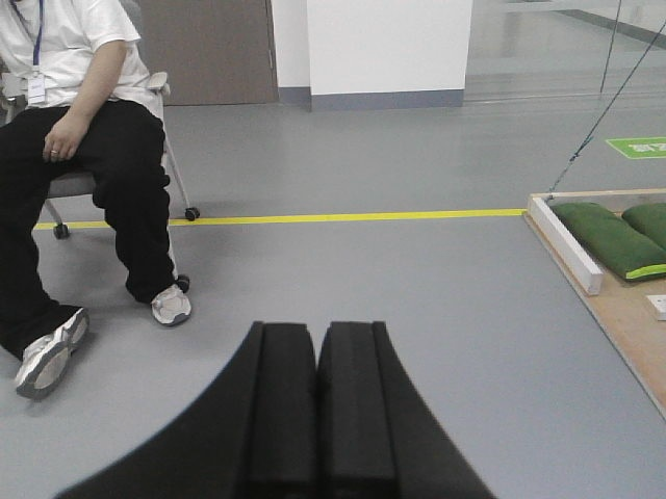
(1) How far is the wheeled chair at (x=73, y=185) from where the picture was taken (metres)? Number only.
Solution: 1.430
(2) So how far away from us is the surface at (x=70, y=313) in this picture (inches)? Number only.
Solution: 55.3
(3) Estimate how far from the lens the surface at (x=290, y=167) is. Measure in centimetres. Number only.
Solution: 249.5
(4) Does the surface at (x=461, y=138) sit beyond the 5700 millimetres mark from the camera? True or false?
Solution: false
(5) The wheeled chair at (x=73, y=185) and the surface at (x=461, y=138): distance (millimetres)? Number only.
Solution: 1964
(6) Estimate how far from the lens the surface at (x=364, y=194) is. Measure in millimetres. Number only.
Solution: 2201
